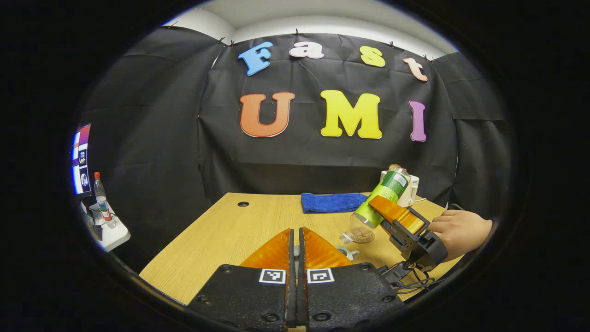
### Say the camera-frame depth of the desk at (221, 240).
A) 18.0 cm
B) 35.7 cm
B)

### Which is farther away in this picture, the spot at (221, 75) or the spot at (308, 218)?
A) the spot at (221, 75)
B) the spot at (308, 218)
A)

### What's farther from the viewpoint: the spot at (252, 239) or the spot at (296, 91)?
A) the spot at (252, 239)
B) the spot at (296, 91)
B)

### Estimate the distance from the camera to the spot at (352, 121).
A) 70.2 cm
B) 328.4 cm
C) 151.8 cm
A)

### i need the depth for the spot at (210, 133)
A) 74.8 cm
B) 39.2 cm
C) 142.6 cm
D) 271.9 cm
A)

